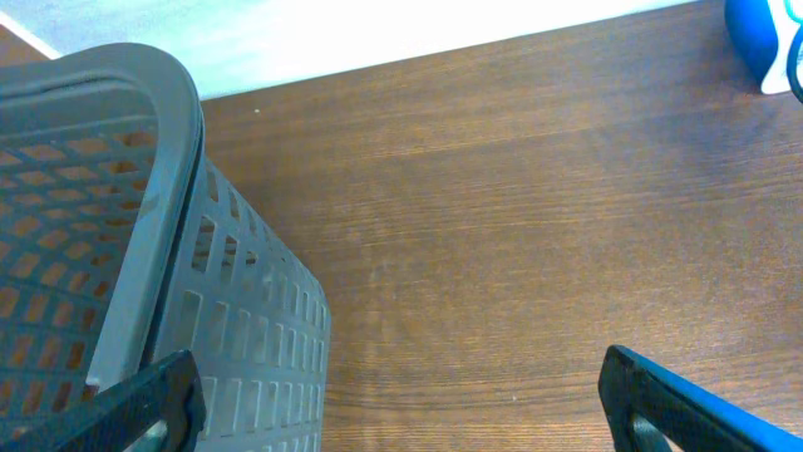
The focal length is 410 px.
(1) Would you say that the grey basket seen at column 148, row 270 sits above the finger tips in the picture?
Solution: Yes.
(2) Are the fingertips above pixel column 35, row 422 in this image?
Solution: Yes.
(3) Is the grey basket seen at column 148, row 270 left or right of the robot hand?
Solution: Left.
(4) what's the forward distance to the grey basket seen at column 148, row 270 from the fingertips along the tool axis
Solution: 0.049m.
